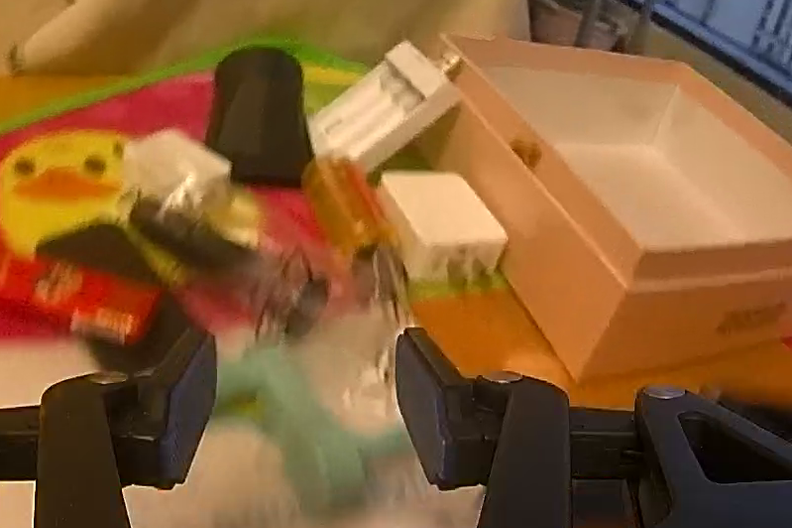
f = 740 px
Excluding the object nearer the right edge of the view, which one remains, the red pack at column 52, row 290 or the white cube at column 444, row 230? the red pack
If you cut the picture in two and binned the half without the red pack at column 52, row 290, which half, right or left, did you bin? right
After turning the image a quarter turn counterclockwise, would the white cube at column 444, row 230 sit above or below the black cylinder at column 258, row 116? above
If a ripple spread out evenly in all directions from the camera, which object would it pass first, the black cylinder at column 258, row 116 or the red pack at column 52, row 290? the red pack
